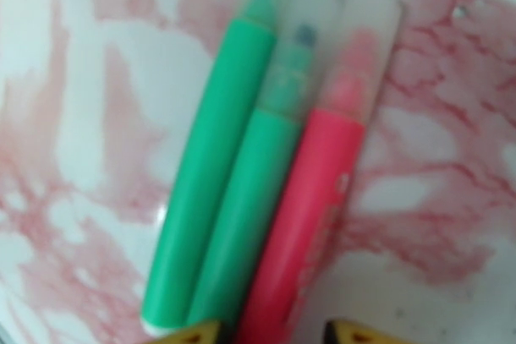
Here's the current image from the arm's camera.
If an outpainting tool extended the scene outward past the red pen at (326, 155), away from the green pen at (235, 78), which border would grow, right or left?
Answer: right
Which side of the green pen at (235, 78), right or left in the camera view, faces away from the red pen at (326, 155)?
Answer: left
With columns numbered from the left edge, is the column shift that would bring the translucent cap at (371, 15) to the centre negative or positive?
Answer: negative
